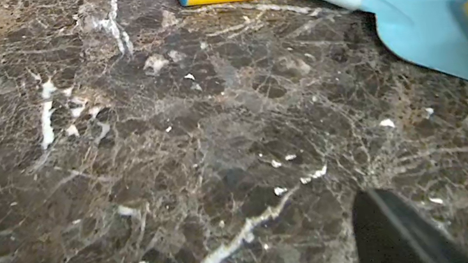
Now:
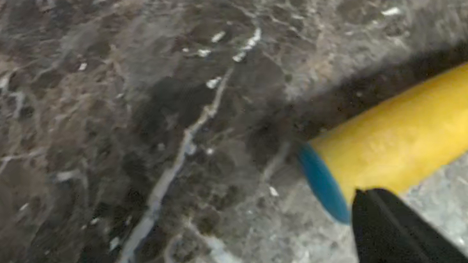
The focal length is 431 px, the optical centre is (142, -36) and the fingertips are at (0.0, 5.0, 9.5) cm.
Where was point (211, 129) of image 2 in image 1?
[270, 228]
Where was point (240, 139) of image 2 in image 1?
[295, 248]
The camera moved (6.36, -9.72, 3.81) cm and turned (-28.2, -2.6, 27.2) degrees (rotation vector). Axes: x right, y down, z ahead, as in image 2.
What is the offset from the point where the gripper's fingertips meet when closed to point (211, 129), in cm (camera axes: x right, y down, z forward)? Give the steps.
Match in image 1: (270, 228)
Lens distortion: small
Without the rotation = (270, 228) rotated by (28.2, 2.6, -27.2) degrees = (324, -82)
Disparity in y = -82 - 129 = -211 px
Pixels from centre = -82 - (-36) = -46 px
Depth = (focal length * move down - pixels from centre * move ahead) / disparity = (431 * (-9.72) - (-46) * 3.81) / (-211) = (-4189.32 - (-175.26)) / (-211) = -4014.06 / (-211) = 19.0 cm
Right of the camera ≈ 3.0 cm
Down from the camera ≈ 6.9 cm
From the fingertips = (right, down, depth) - fingertips = (3.0, 6.9, 19.0) - (0.0, 5.0, 9.5) = (3.0, 1.9, 9.5) cm
Between the fingers? no
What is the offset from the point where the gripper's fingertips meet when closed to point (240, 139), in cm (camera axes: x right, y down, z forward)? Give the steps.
Match in image 1: (295, 248)
Lens distortion: small
Without the rotation = (295, 248) rotated by (28.2, 2.6, -27.2) degrees = (350, -77)
Disparity in y = -77 - 139 = -216 px
Pixels from centre = -77 - (-36) = -41 px
Depth = (focal length * move down - pixels from centre * move ahead) / disparity = (431 * (-9.72) - (-41) * 3.81) / (-216) = (-4189.32 - (-156.21)) / (-216) = -4033.11 / (-216) = 18.7 cm
Right of the camera ≈ 4.3 cm
Down from the camera ≈ 7.1 cm
From the fingertips = (right, down, depth) - fingertips = (4.3, 7.1, 18.7) - (0.0, 5.0, 9.5) = (4.3, 2.1, 9.2) cm
Between the fingers? no
